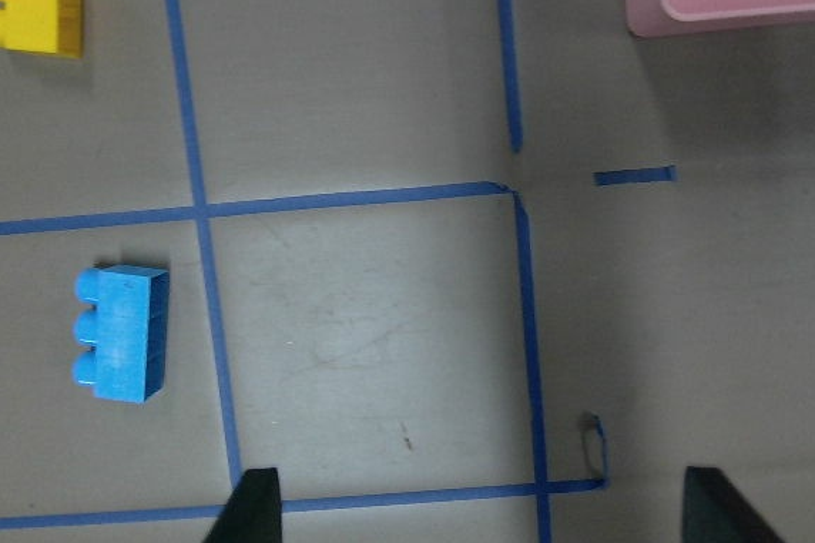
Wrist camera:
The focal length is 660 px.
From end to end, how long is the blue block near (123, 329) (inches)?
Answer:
3.9
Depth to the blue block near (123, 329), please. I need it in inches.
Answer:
18.8
